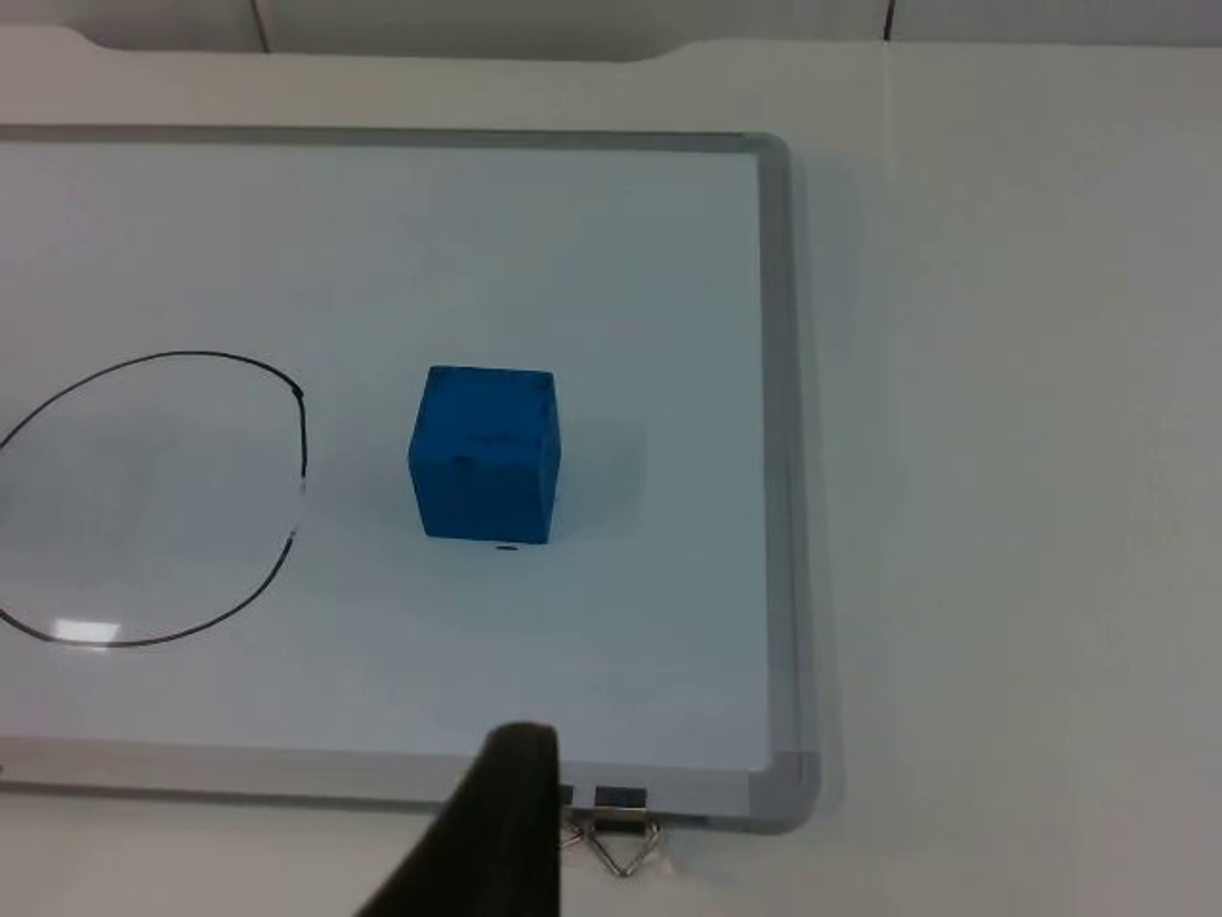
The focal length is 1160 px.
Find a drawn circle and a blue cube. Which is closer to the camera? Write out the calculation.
Drawn circle: pixel (155, 478), depth ≈ 49.2 cm
Blue cube: pixel (485, 440), depth ≈ 42.8 cm
Depths: 42.8 < 49.2
Closer: blue cube
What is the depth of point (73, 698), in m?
0.428
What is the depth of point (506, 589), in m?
0.449
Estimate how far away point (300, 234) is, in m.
0.592
